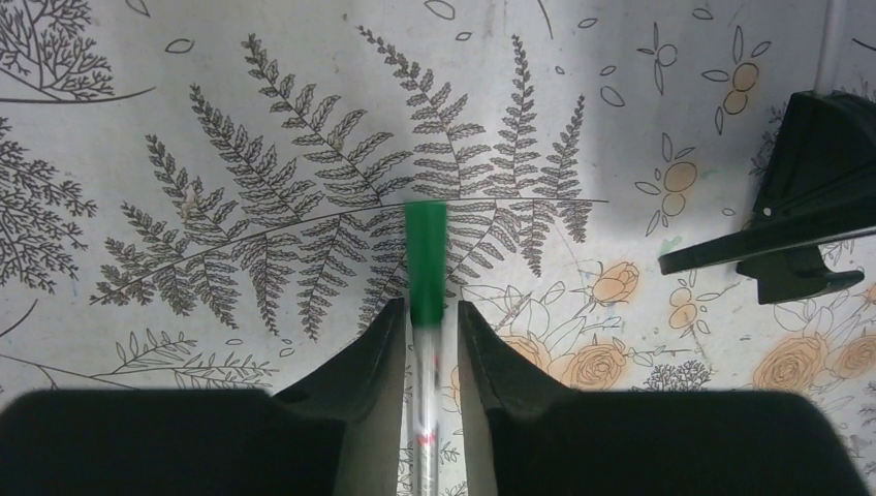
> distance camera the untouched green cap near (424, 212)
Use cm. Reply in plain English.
It's 13 centimetres away.
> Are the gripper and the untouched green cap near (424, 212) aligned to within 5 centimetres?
Yes.
